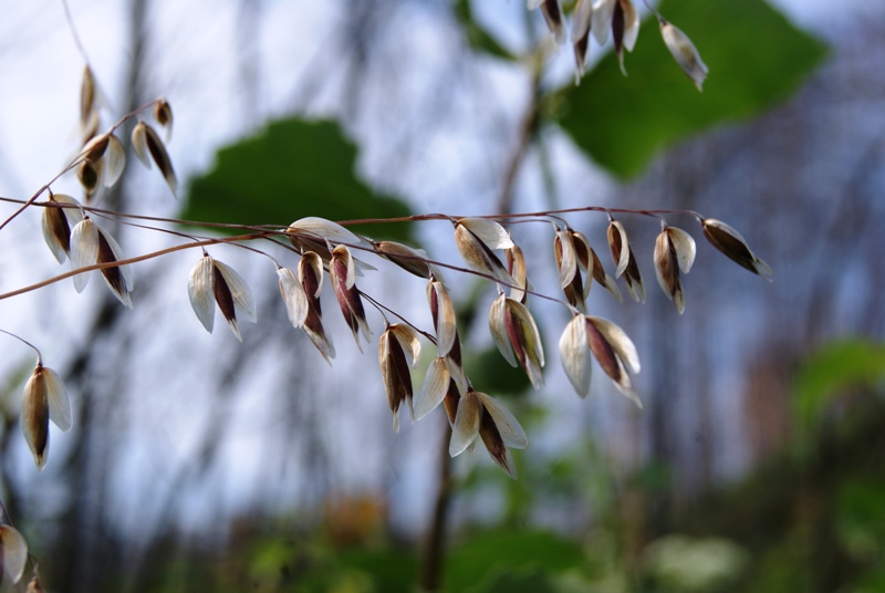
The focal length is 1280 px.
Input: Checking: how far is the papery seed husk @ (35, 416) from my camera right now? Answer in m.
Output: About 0.122 m
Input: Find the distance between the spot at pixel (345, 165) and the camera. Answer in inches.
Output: About 8.2 in
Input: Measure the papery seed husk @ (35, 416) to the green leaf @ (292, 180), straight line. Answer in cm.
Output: About 9.2 cm
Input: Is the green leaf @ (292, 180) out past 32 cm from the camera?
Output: No
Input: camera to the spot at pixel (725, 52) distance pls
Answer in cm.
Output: About 21.3 cm
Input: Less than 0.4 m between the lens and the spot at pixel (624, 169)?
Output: Yes
